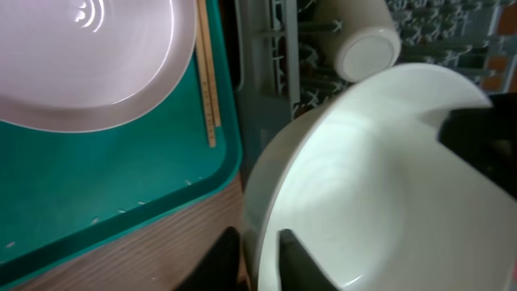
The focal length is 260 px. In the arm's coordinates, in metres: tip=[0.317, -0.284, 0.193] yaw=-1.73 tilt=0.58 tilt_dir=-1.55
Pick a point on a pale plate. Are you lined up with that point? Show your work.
Pale plate: at (95, 53)
Spot straight below the gripper: (146, 119)
Offset right in the picture ≈ -0.032 m
Offset up in the picture ≈ 0.060 m
Picture right, in the arm's axes = (cos(yaw), sin(yaw)) = (cos(-1.73), sin(-1.73)) = (-0.159, -0.987)
Picture up, in the arm's axes = (-sin(yaw), cos(yaw)) = (0.987, -0.159)
Move = offset right × picture right + offset up × picture up = -0.032 × (-0.159, -0.987) + 0.060 × (0.987, -0.159) = (0.064, 0.022) m
New position = tip + move = (0.317, -0.284) + (0.064, 0.022) = (0.381, -0.262) m
Length of the move = √(0.064² + 0.022²) = 0.068 m
Lined up (within 0.02 m)? 0.068 ≥ 0.02, so no
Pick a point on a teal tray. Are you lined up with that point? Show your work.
Teal tray: at (92, 184)
Spot straight below the gripper: (146, 119)
Offset right in the picture ≈ -0.055 m
Offset up in the picture ≈ -0.056 m
Picture right, in the arm's axes = (cos(yaw), sin(yaw)) = (cos(-1.73), sin(-1.73)) = (-0.159, -0.987)
Picture up, in the arm's axes = (-sin(yaw), cos(yaw)) = (0.987, -0.159)
Move = offset right × picture right + offset up × picture up = -0.055 × (-0.159, -0.987) + (-0.056) × (0.987, -0.159) = (-0.047, 0.063) m
New position = tip + move = (0.317, -0.284) + (-0.047, 0.063) = (0.270, -0.221) m
Length of the move = √((-0.047)² + 0.063²) = 0.079 m
Lined up (within 0.02 m)? 0.079 ≥ 0.02, so no
